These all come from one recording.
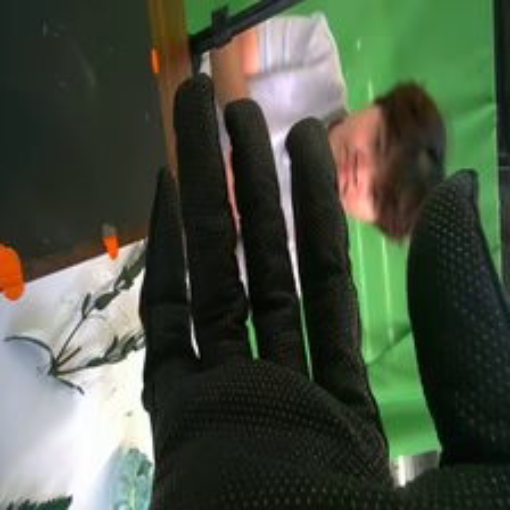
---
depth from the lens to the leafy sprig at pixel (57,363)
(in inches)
7 inches
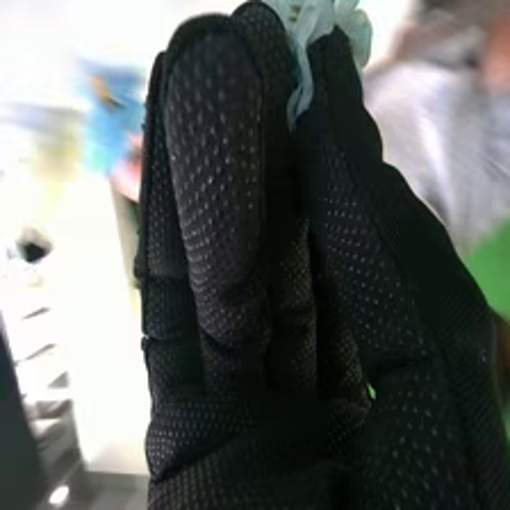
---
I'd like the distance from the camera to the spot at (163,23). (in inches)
5 inches
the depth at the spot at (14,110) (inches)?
6 inches
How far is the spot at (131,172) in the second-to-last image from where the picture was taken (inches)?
10 inches
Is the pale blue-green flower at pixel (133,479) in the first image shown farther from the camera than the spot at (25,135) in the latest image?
Yes
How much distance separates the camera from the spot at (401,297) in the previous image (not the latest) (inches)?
52 inches
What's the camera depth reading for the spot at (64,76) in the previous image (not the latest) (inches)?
8 inches
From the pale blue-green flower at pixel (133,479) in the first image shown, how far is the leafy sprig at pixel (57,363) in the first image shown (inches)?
3 inches
